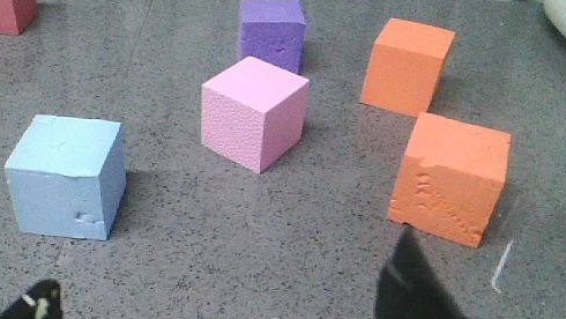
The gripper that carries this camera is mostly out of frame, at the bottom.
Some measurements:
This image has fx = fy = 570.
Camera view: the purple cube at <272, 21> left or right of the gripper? That's right.
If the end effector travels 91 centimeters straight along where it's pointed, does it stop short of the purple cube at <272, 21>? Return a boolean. false
